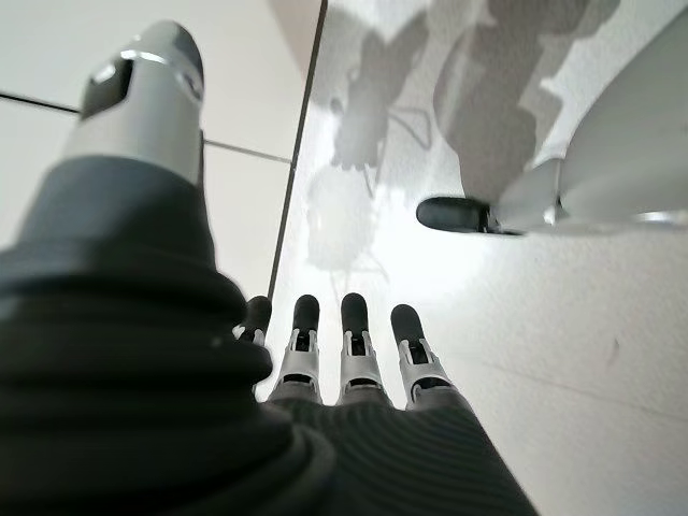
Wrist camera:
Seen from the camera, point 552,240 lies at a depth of 58.5 cm.
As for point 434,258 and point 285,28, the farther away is point 434,258.
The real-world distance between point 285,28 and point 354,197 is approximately 29.6 cm.
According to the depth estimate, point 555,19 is 53.6 cm from the camera.
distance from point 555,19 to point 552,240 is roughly 34.5 cm
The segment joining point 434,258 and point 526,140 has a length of 24.3 cm.
